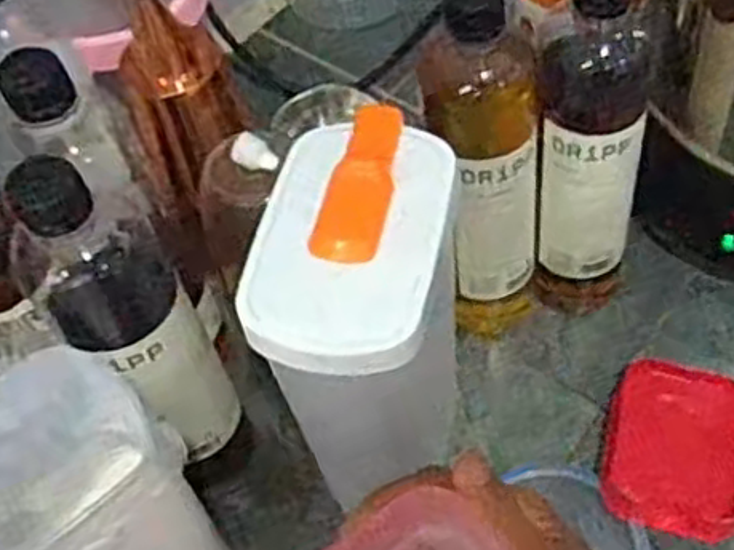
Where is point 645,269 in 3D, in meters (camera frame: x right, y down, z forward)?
(0.206, -0.004, 0.691)

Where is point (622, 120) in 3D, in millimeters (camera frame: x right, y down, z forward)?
(143, -86, 523)

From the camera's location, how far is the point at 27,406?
1.443 feet

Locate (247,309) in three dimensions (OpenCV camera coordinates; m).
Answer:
(-0.050, 0.015, 0.417)

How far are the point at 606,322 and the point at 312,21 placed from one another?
0.419 metres

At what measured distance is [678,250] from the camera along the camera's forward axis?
695 mm

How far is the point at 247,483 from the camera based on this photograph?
2.144 feet

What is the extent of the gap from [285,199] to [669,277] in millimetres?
358

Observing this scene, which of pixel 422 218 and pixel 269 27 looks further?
pixel 269 27

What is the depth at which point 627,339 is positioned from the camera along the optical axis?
2.186ft

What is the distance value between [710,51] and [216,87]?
310mm

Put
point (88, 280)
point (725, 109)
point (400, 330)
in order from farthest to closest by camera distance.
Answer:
point (725, 109) > point (88, 280) > point (400, 330)

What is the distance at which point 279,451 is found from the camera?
642 mm

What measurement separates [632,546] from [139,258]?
33.2 cm

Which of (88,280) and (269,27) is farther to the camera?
(269,27)

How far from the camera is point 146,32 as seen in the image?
0.586 m

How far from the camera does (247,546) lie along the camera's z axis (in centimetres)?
65.9

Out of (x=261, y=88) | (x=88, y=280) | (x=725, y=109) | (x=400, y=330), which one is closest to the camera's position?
(x=400, y=330)

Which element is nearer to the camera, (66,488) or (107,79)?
(66,488)

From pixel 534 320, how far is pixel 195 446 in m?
0.256

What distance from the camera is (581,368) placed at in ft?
2.162

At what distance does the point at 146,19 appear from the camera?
0.581 meters

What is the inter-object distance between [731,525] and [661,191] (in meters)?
0.255
